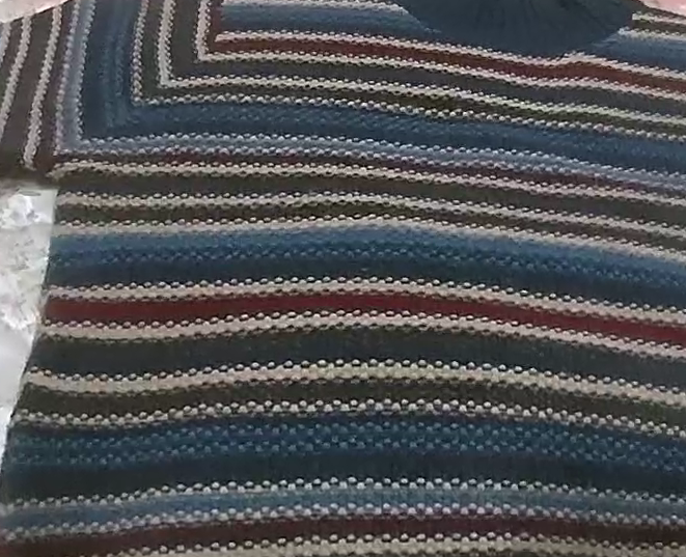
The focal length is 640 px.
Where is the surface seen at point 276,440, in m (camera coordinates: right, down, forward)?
(-0.028, 0.067, 0.260)

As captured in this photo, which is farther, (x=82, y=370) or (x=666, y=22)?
(x=666, y=22)

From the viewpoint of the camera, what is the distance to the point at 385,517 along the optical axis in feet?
0.789

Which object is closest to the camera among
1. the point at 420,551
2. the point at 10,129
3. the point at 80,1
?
the point at 420,551

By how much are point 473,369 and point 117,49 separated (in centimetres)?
30.8

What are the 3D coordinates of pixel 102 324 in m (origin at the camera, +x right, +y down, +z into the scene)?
(-0.115, 0.019, 0.291)

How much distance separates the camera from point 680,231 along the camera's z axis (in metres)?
0.322

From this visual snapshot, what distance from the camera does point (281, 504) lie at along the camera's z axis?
0.244 m

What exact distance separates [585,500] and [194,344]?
0.610 ft

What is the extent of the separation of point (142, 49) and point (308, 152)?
5.83 inches

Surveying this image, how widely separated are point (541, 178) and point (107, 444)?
0.863 ft

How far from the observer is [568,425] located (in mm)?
260

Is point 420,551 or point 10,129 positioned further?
point 10,129

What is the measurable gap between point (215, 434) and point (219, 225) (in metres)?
0.112

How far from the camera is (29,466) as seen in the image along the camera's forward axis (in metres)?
0.249

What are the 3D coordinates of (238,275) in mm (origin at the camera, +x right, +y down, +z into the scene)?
(-50, -2, 306)

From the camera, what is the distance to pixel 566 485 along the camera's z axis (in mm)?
246

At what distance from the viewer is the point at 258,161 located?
13.70 inches

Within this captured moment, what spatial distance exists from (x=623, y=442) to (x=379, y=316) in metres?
0.124

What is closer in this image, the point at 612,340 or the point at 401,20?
the point at 612,340

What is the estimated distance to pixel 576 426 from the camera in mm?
260

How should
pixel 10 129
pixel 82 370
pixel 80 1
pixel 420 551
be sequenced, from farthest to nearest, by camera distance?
pixel 80 1
pixel 10 129
pixel 82 370
pixel 420 551

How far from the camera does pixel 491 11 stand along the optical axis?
418mm
